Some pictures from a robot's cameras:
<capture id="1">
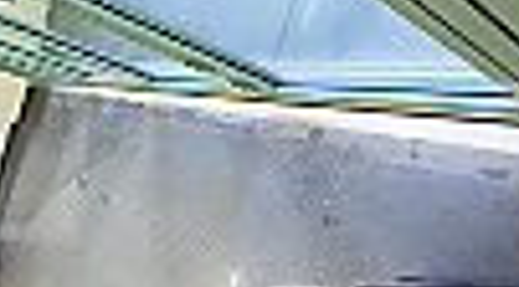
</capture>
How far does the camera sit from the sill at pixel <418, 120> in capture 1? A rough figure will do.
4 ft
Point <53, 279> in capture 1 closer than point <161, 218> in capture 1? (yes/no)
no
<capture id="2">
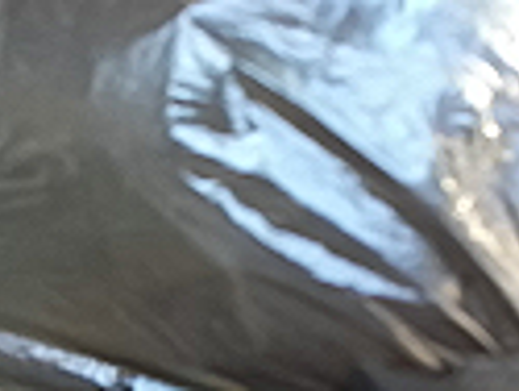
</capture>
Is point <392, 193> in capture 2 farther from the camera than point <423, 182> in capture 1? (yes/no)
no
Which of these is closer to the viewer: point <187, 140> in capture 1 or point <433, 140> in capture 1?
point <433, 140> in capture 1
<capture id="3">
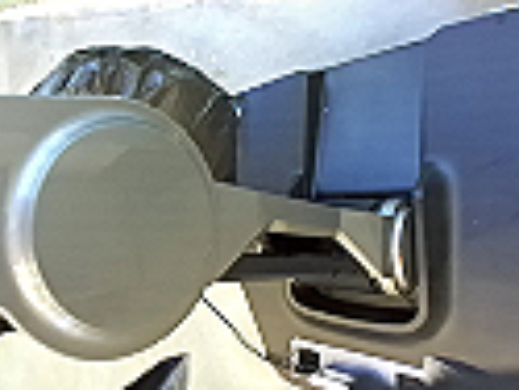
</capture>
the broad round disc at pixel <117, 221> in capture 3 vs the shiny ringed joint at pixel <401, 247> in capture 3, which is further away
the shiny ringed joint
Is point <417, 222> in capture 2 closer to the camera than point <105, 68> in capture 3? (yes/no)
yes
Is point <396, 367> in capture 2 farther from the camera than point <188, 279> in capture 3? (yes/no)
no
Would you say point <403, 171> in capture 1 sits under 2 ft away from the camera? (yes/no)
no
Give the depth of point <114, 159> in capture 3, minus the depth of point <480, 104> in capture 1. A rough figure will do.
-3 ft
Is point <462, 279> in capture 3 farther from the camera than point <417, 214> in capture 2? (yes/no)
yes
